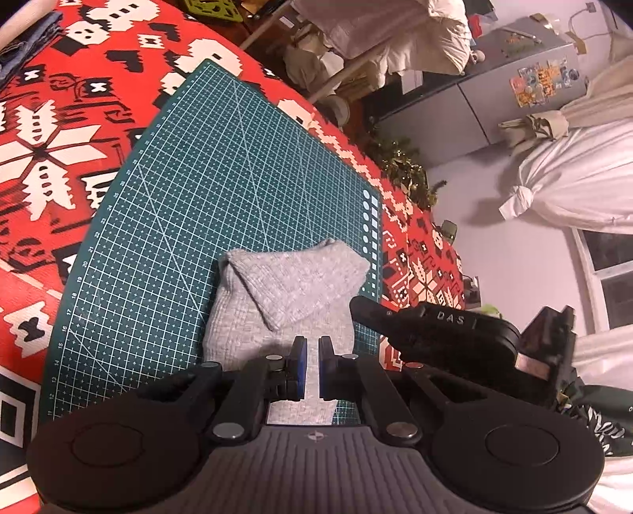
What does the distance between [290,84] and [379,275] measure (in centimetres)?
121.9

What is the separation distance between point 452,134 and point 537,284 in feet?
3.33

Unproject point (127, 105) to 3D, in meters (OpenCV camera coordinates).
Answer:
(-0.147, -0.134, 0.167)

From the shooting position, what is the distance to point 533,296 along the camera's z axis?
3.756 feet

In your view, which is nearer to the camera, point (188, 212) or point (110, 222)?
point (110, 222)

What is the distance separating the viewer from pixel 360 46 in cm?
71.3

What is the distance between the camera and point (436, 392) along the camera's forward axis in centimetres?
7.2

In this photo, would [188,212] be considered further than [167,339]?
Yes

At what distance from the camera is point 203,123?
0.22 m

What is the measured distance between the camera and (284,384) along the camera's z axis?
3.81 inches

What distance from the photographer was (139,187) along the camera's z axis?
169 mm

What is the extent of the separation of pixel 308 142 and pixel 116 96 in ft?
0.71

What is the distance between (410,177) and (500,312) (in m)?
0.91

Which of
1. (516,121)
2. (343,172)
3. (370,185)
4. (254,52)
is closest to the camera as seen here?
(343,172)

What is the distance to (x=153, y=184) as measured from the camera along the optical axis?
0.582ft

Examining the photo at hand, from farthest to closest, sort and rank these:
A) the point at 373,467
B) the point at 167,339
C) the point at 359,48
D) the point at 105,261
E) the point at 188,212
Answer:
the point at 359,48
the point at 188,212
the point at 167,339
the point at 105,261
the point at 373,467

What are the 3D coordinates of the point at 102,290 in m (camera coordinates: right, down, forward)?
(-0.126, 0.008, 0.141)

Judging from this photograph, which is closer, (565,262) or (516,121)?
(565,262)

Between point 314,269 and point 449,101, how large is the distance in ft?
5.39

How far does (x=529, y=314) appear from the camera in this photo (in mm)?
1132

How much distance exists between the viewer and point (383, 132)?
157.9 cm

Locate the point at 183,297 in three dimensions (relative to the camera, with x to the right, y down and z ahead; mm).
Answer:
(-87, 14, 180)

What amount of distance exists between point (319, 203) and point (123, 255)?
0.20 meters
